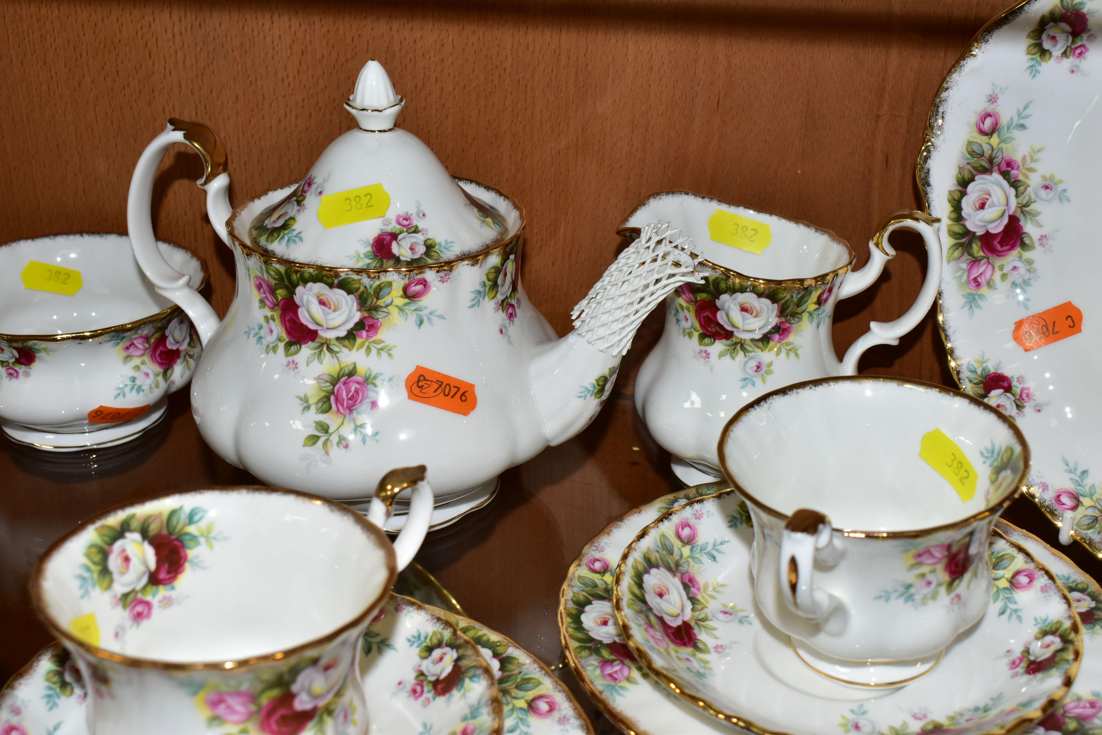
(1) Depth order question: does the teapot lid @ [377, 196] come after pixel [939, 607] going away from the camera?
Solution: Yes
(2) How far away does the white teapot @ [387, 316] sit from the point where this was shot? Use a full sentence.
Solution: The white teapot @ [387, 316] lies at roughly 676 mm from the camera.
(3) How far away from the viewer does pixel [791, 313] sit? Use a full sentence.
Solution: The estimated depth of pixel [791, 313] from the camera is 721 mm.
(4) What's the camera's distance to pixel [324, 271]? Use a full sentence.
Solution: In this image, the depth of pixel [324, 271] is roughly 663 mm.
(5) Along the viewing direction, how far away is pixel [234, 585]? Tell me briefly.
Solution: The photo places pixel [234, 585] at a depth of 601 mm.
